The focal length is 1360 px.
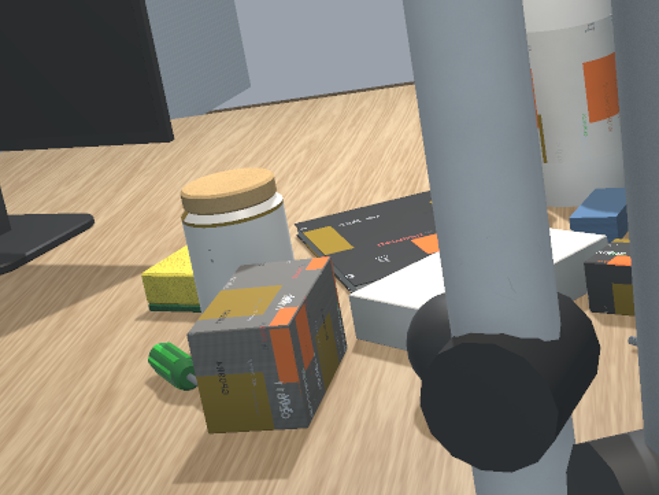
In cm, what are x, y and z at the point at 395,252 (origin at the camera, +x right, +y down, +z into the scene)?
(5.4, 0.5, 112.4)

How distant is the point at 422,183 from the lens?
1356 mm

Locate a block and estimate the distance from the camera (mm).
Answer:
(602, 214), 1093 mm

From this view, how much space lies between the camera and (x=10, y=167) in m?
1.784

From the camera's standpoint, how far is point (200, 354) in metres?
0.856

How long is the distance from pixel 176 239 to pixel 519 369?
0.793 metres

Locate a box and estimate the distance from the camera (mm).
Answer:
[269, 346], 844 mm

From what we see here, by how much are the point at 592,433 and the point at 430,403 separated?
0.756 ft

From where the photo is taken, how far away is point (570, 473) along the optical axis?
1.638 ft

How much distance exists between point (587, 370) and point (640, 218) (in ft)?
0.634

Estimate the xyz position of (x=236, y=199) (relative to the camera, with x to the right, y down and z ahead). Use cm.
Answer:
(-6.7, -3.4, 97.2)

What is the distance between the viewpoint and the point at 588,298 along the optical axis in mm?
958

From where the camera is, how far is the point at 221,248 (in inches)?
38.59

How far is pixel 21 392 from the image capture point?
1.001 meters

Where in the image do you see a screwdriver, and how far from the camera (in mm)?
(173, 365), 945 mm

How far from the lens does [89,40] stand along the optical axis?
1247 millimetres
